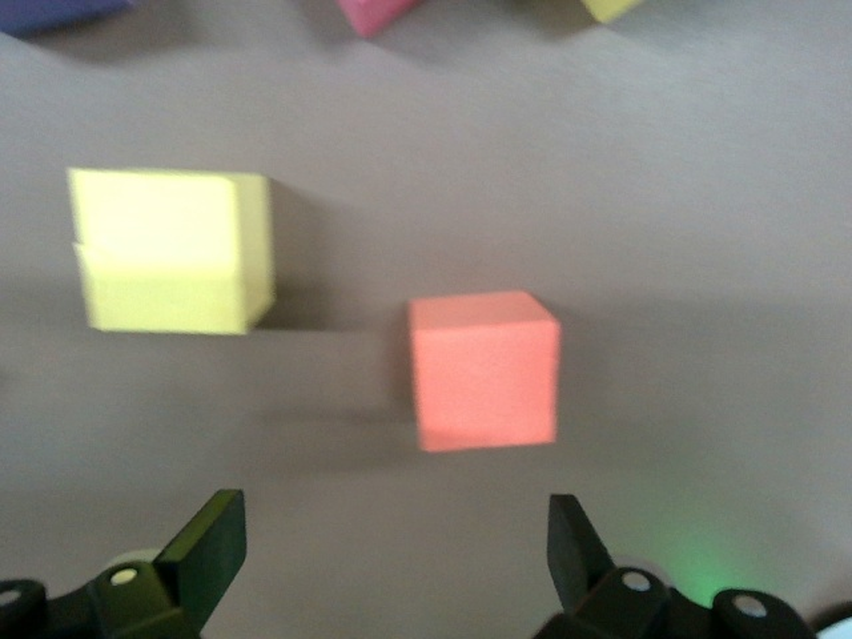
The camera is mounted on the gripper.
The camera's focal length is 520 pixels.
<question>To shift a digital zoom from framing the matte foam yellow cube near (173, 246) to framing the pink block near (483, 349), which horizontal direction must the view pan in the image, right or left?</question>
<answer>right</answer>
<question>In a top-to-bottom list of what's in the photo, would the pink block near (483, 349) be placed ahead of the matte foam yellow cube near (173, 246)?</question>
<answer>no</answer>
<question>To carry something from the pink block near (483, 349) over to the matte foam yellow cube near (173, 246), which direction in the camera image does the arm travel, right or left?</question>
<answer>left</answer>
